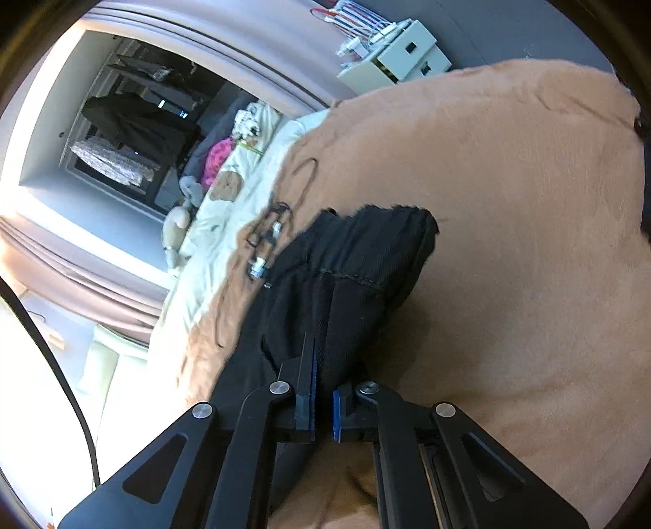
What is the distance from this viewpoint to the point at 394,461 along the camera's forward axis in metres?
0.047

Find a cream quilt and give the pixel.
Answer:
[228,228]

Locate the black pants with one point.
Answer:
(366,261)

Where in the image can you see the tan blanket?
[509, 244]
